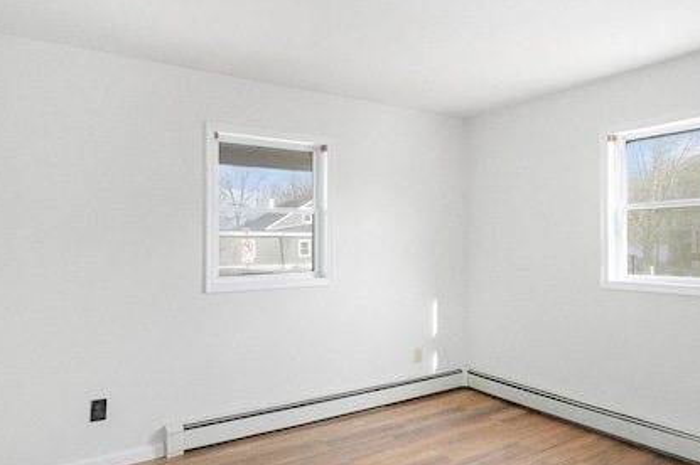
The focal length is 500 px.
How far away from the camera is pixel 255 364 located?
365 cm

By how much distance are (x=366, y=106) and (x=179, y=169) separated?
1.59 metres

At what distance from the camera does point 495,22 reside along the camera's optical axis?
2691 mm

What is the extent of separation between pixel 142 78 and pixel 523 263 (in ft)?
10.2

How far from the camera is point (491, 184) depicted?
4453 millimetres

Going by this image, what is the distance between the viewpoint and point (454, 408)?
405 cm

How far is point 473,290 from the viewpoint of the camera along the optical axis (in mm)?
4634

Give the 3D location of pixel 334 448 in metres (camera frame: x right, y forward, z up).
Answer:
(-0.09, 3.31, -1.45)

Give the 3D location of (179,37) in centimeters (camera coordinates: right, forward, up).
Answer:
(-94, 301, 109)

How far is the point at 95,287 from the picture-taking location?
314cm

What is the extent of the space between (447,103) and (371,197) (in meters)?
1.02

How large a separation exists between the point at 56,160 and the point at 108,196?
32 cm

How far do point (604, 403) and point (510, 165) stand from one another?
6.70ft

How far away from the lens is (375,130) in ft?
13.9

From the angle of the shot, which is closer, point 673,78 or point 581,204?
point 673,78

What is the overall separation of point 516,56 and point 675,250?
5.38ft

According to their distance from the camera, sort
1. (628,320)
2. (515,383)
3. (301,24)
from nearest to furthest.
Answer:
(301,24)
(628,320)
(515,383)

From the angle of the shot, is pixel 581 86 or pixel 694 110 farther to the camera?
pixel 581 86

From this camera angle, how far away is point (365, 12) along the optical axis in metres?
2.63

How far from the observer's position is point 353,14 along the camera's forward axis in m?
2.65

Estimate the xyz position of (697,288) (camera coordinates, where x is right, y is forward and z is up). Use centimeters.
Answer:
(214, 291, -35)

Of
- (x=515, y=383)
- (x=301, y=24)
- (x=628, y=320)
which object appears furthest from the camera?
(x=515, y=383)
